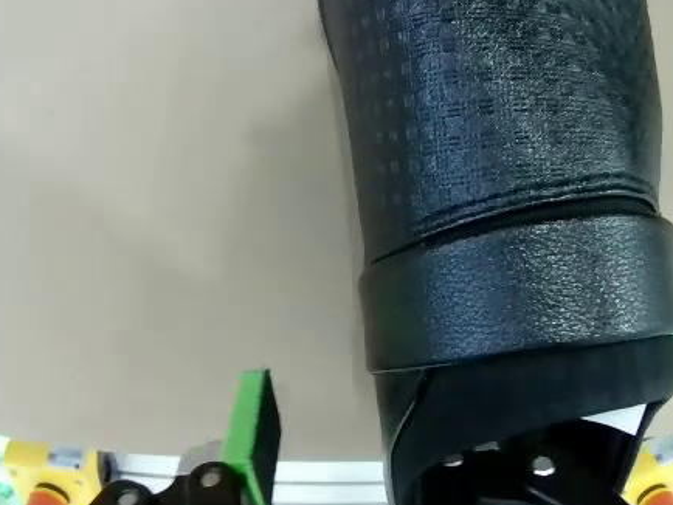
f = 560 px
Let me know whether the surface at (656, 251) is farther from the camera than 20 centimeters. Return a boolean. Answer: False
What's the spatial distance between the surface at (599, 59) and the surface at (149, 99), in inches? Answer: About 4.9 inches, straight-line.
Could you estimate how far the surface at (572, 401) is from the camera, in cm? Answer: Maybe 9.0 centimeters.
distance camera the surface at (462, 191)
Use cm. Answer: I'd say 9.8 centimeters.
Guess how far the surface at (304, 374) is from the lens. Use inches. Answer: Looks like 8.3 inches.
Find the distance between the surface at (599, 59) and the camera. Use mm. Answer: It's 96 millimeters away.
